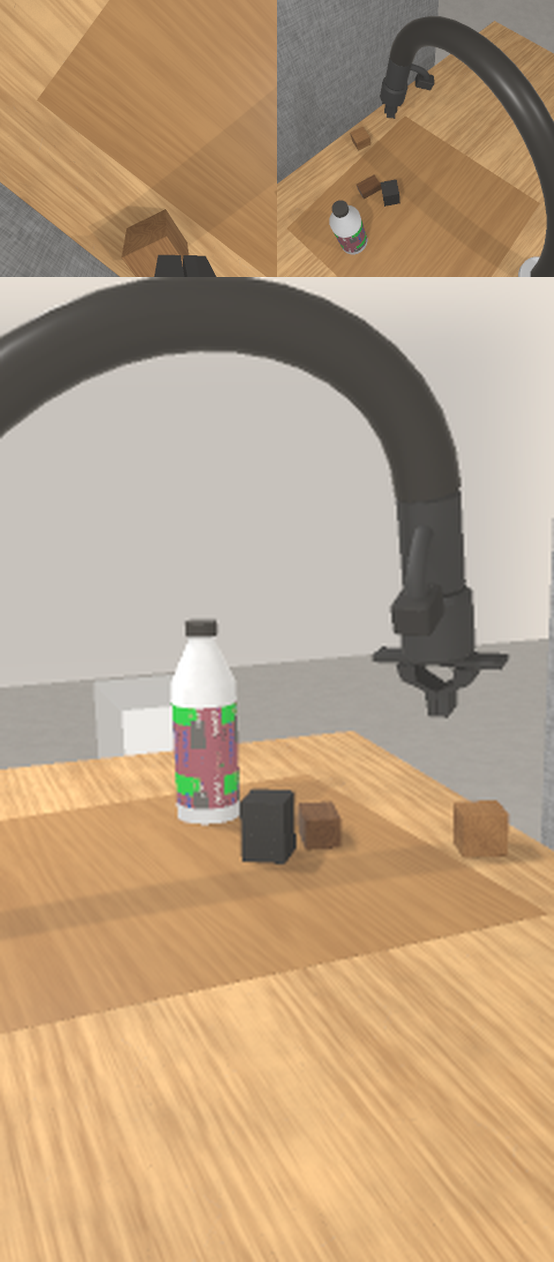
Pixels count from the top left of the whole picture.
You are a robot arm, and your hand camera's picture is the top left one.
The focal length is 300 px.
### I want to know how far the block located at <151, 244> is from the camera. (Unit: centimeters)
22.0 centimeters

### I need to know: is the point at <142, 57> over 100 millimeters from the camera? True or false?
true

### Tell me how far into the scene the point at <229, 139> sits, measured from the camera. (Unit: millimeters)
231 millimeters

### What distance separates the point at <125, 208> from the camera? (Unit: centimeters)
25.6 centimeters

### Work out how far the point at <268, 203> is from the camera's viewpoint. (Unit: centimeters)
24.5 centimeters

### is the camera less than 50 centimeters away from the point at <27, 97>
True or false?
true

